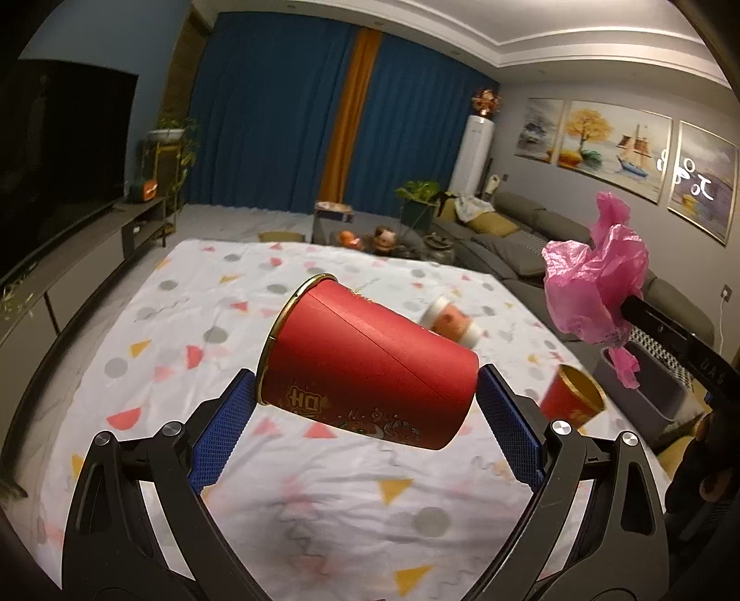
Point to a red cup, then give the depth in centimeters.
=> [370, 365], 10.2 cm
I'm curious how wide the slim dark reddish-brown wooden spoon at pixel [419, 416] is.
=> no slim dark reddish-brown wooden spoon visible
